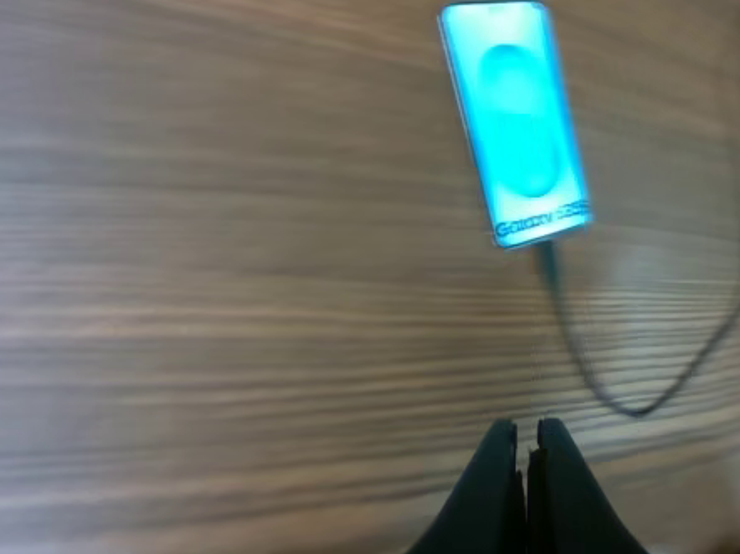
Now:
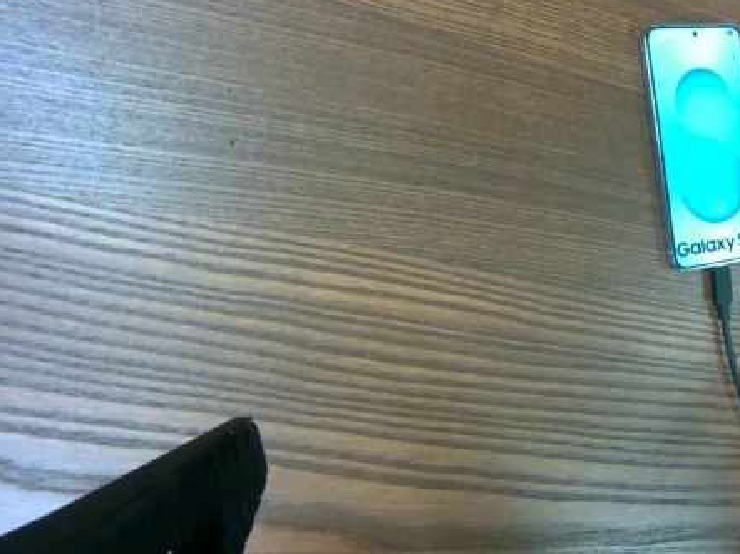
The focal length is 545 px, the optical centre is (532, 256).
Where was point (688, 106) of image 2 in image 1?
[496, 83]
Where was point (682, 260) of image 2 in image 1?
[502, 240]
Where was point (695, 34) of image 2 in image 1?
[494, 9]
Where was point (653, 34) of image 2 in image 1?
[449, 11]
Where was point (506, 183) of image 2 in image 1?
[308, 179]
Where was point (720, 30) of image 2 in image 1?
[521, 5]
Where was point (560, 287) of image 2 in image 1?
[383, 282]
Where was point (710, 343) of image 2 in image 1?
[547, 316]
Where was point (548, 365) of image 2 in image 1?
[381, 364]
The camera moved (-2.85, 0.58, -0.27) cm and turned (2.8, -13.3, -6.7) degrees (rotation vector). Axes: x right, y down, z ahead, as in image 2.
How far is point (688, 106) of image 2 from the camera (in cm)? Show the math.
Match in image 1: (496, 83)
Lens distortion: small
With the camera's turn undone = (496, 83) rotated by (-2.8, 13.3, 6.7) degrees = (642, 114)
Shift in x = 642 - 688 = -46 px
Pixels from centre = 642 - 532 = 110 px
Depth = (focal length * move right - pixels from centre * move ahead) / shift = (545 * (-2.85) - 110 * (-0.27)) / (-46) = (-1553.25 - (-29.7)) / (-46) = -1523.55 / (-46) = 33.1 cm
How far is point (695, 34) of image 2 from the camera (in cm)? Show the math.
Match in image 1: (494, 9)
Lens distortion: small
With the camera's turn undone = (494, 9) rotated by (-2.8, 13.3, 6.7) degrees = (648, 41)
Shift in x = 648 - 695 = -47 px
Pixels from centre = 648 - 532 = 116 px
Depth = (focal length * move right - pixels from centre * move ahead) / shift = (545 * (-2.85) - 116 * (-0.27)) / (-47) = (-1553.25 - (-31.32)) / (-47) = -1521.93 / (-47) = 32.4 cm
